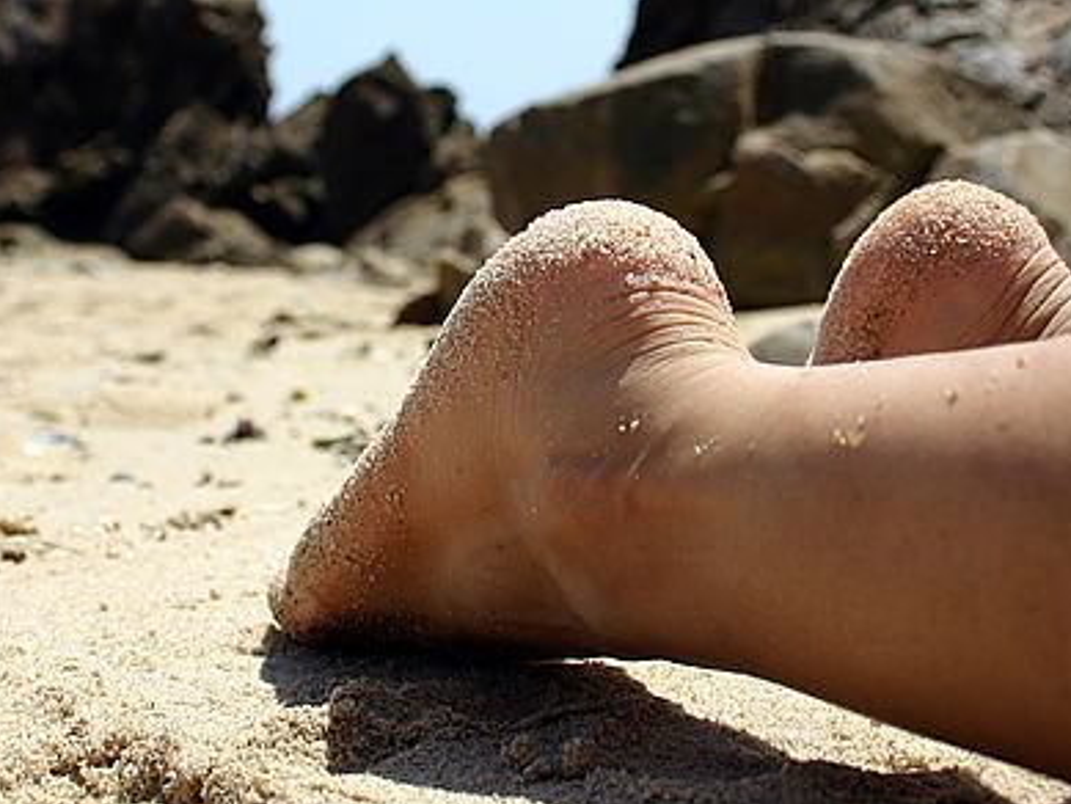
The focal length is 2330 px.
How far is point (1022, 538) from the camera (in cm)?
158.7
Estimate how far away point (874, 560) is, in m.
1.64
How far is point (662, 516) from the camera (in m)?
1.75
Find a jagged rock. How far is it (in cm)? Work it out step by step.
Pixel: (750, 150)
Endpoints: (485, 166), (1020, 122)
Size in the image = √((1020 − 485)² + (166 − 122)²) = 537 px
True size ≈ 107.8 cm
Distance = focal length × true size ÷ size in the image = 2330 × 107.8 ÷ 537 = 467.7 cm
